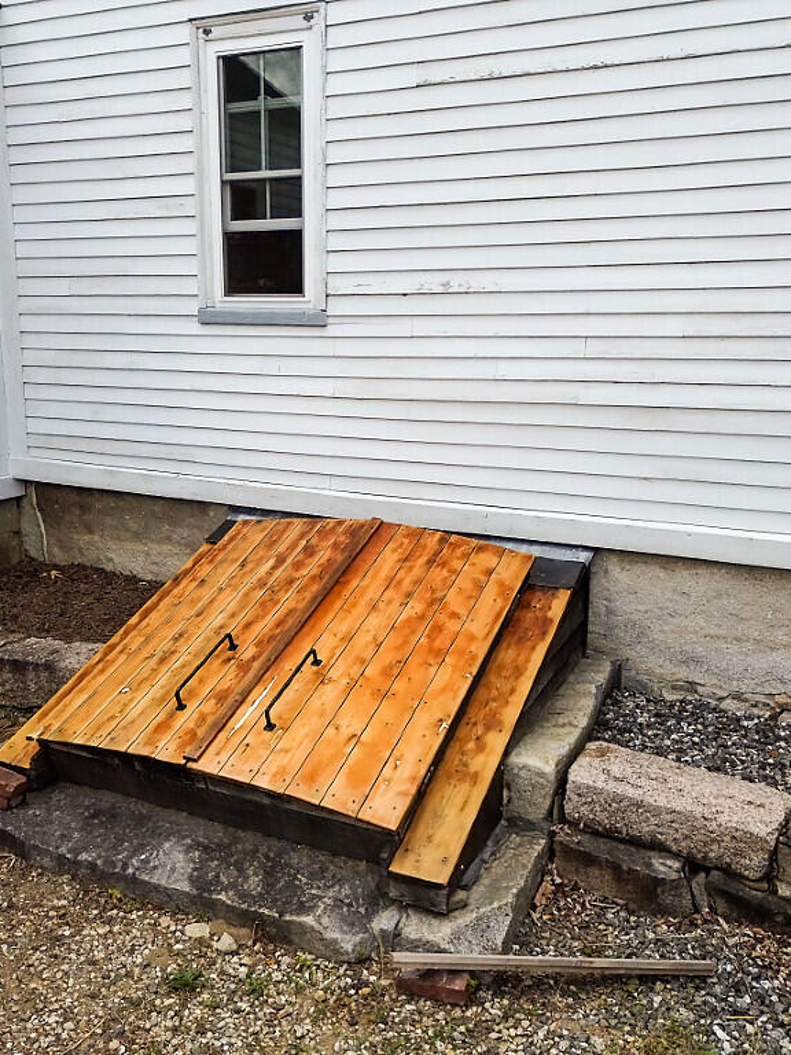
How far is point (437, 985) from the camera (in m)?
2.607
